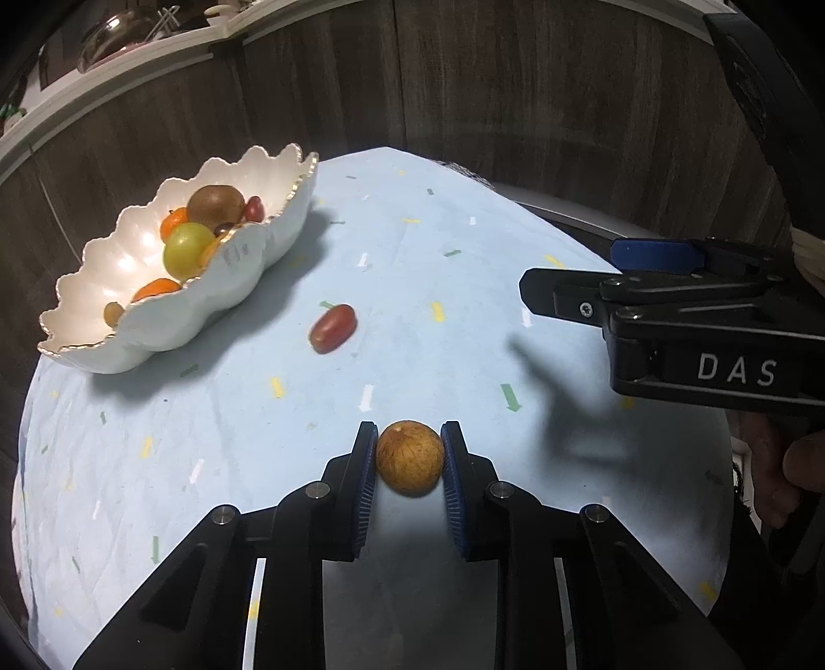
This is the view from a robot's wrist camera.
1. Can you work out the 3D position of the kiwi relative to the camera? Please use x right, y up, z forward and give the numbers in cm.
-17.7, 13.2, 23.0
